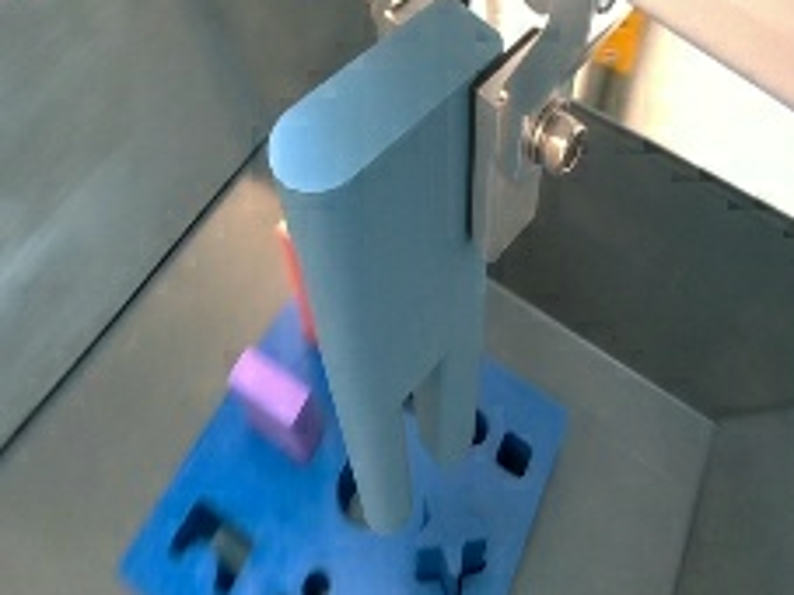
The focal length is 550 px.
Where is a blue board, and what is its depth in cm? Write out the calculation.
Pixel: (267, 561)
Opposite edges: (179, 476), (506, 591)
Size in pixels = sqrt((506 - 179)^2 + (591 - 476)^2) = 347 px
Actual size ≈ 23.2 cm
Depth = focal length * actual size / size in pixels = 550 * 23.2 / 347 = 36.8 cm
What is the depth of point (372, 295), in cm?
13.1
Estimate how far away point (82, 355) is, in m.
0.475
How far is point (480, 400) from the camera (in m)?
0.409
